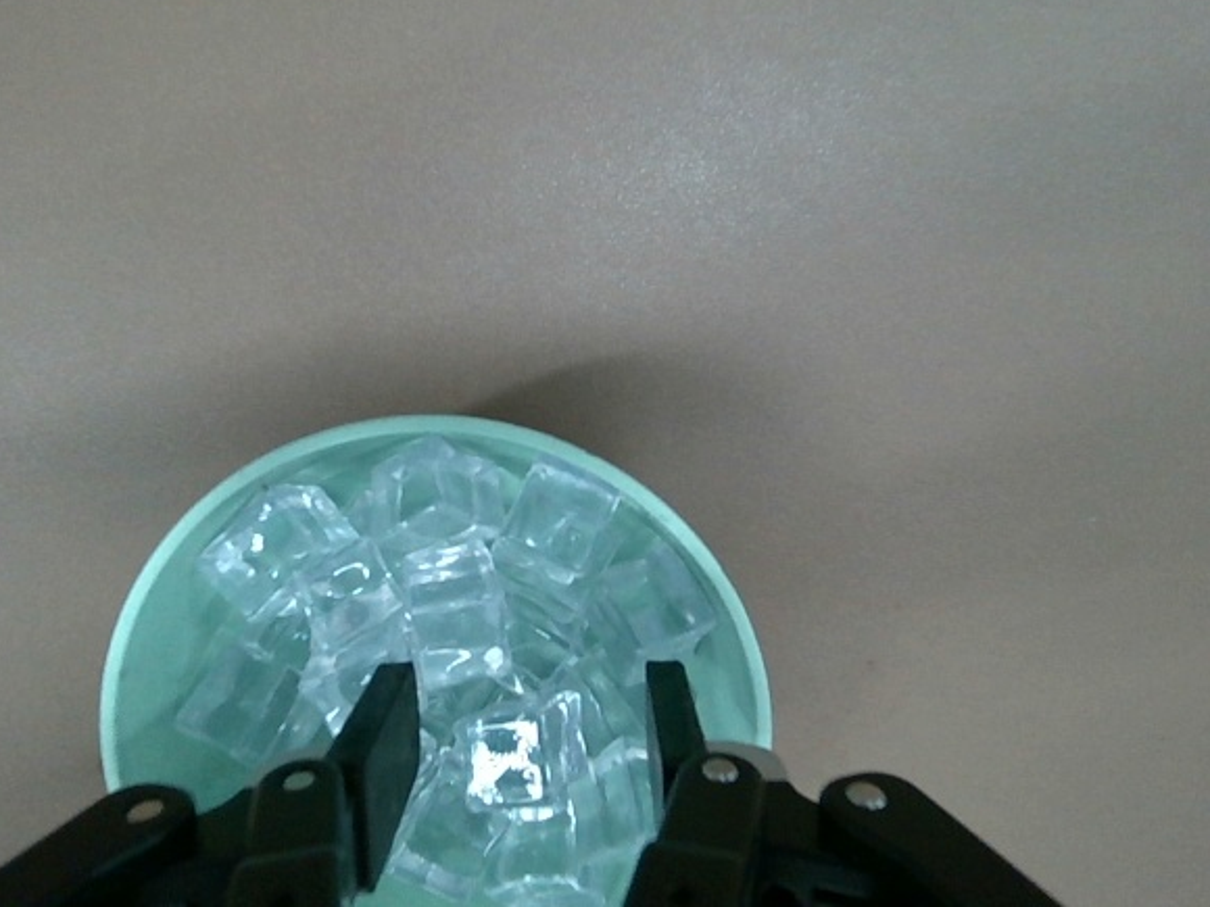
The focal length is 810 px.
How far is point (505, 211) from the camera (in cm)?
19.8
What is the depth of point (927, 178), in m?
0.20
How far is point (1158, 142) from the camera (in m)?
0.20
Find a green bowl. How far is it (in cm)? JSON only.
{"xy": [172, 616], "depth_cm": 17.1}
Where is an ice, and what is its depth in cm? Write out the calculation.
Position in the image: (288, 526)
Edge pixels: (213, 585), (328, 499)
Size in pixels = sqrt((328 - 213)**2 + (585 - 499)**2) = 144 px
Physical size ~ 3.1 cm
Distance = focal length * physical size / size in pixels = 810 * 3.1 / 144 = 17.4 cm
